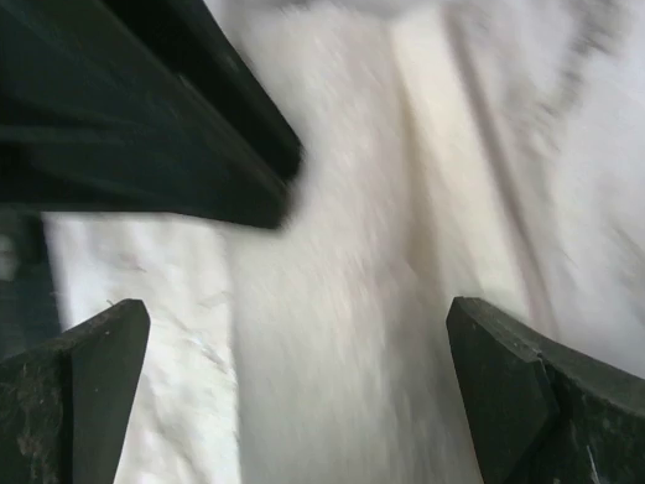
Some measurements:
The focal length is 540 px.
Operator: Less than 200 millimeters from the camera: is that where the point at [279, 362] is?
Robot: yes
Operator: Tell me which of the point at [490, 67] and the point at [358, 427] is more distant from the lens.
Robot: the point at [490, 67]
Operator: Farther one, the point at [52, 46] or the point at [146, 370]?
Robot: the point at [146, 370]
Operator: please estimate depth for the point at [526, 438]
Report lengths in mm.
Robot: 97 millimeters
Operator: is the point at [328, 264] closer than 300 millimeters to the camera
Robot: yes
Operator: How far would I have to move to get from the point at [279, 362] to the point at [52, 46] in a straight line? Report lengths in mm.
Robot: 84 millimeters
